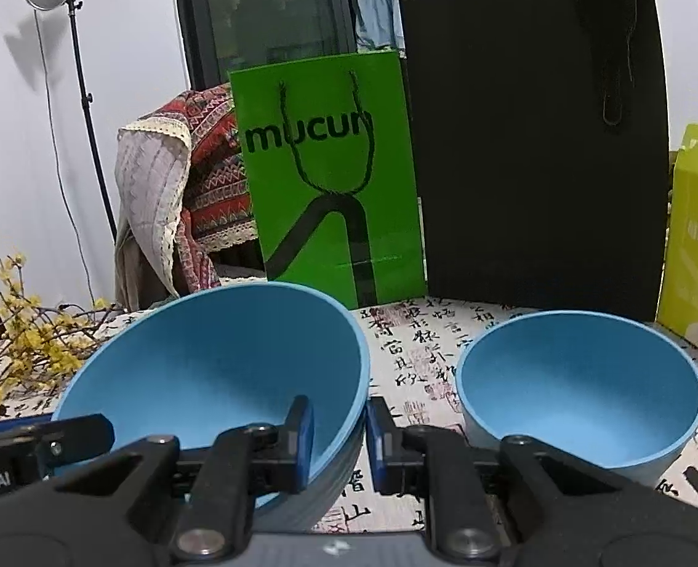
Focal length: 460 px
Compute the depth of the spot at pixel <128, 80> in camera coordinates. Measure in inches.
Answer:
59.9 in.
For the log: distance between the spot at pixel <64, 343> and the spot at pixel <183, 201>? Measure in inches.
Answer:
24.1 in.
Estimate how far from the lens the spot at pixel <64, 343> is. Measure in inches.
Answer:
17.2 in.
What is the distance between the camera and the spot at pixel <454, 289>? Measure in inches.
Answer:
19.8 in.
